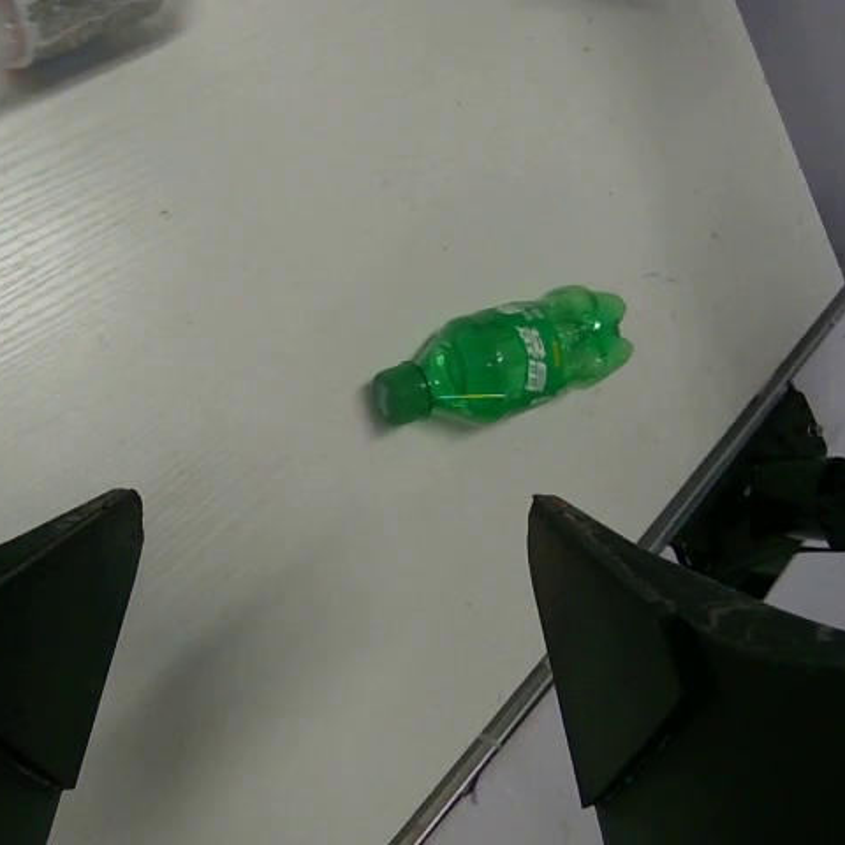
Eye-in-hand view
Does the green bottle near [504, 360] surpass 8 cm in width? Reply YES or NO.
NO.
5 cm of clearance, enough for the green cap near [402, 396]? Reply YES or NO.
YES.
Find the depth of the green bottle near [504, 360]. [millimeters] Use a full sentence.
The green bottle near [504, 360] has a depth from the camera of 359 mm.
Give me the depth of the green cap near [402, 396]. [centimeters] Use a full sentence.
From the lens, the green cap near [402, 396] is about 35 cm away.
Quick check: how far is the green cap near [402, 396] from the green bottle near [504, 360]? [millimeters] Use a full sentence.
The real-world distance between the green cap near [402, 396] and the green bottle near [504, 360] is approximately 58 mm.
